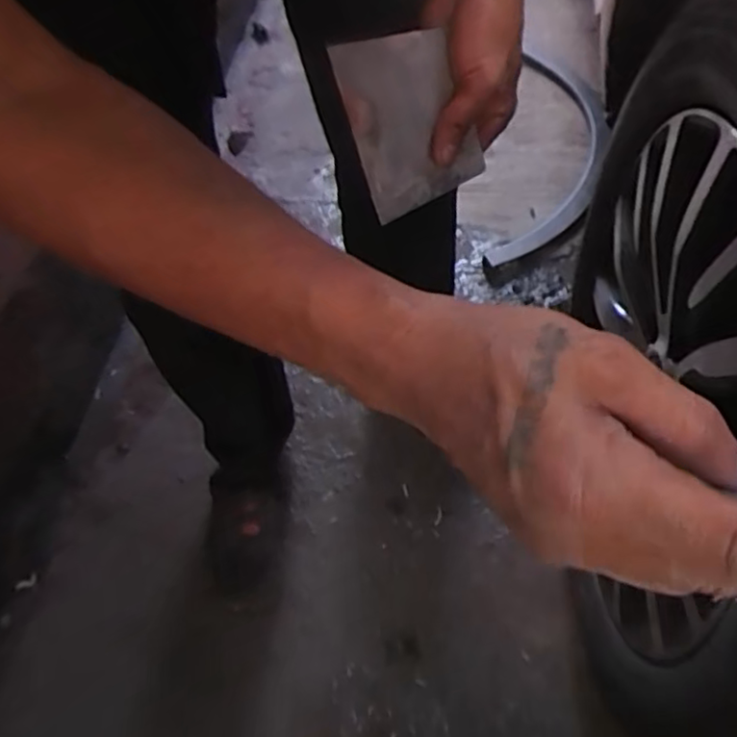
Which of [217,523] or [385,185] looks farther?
[217,523]

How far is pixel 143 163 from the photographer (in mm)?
269

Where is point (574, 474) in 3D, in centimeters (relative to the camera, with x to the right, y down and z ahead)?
(5.9, 3.0, 18.1)

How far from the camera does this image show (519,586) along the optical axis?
0.817 metres

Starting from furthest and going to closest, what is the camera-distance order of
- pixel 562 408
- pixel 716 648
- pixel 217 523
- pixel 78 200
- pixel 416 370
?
1. pixel 217 523
2. pixel 716 648
3. pixel 78 200
4. pixel 416 370
5. pixel 562 408

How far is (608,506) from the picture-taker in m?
0.177

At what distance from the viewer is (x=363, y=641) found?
2.599 feet

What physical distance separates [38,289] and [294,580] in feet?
2.578

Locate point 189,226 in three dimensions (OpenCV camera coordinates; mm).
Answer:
(-74, -58, 261)

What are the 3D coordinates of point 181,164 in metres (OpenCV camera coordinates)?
(-0.082, -0.090, 0.278)

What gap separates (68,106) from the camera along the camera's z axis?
0.891ft

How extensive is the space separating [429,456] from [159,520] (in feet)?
1.279

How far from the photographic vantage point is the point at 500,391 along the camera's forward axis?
200 mm

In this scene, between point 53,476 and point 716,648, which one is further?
point 53,476

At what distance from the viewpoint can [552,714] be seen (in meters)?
0.737

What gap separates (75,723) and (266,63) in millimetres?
1317

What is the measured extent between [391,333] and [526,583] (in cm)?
68.1

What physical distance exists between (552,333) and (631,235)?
0.502 metres

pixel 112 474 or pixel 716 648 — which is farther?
pixel 112 474

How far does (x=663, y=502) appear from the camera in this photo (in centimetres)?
17.4

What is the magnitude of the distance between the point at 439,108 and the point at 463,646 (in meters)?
0.631

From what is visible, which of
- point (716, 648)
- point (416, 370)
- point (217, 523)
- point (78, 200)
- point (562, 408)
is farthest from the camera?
point (217, 523)

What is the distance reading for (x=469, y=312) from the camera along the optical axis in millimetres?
225
